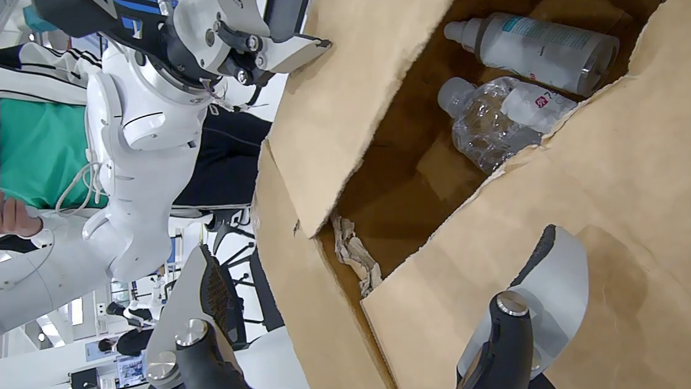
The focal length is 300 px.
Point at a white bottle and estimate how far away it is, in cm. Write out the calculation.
Position in the image: (536, 51)
Opposite edges: (521, 75), (536, 19)
Size in the image = sqrt((536 - 521)**2 + (75 - 19)**2) = 58 px
Physical size ~ 4.0 cm
Depth = focal length * physical size / size in the image = 300 * 4.0 / 58 = 20.7 cm
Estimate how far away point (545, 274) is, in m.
0.085
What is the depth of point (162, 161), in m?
0.344
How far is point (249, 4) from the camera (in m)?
0.212
